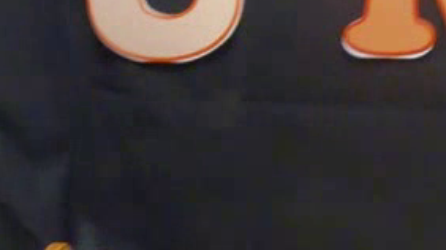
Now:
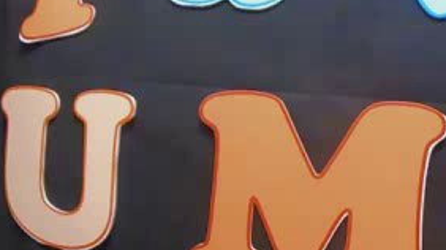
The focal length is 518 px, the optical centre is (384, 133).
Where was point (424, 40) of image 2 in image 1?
out of view
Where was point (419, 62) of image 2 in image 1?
out of view
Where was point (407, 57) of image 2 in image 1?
out of view
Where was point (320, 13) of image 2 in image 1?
out of view
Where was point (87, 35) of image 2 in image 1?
out of view
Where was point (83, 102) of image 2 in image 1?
out of view
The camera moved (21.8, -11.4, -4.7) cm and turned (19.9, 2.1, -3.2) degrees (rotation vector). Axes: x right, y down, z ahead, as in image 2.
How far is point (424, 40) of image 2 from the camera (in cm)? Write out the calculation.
Same point in image 1: out of view, so can't triangulate
Depth ~ 76.8 cm
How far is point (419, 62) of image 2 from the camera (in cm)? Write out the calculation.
Same point in image 1: out of view, so can't triangulate
Depth ~ 76.5 cm
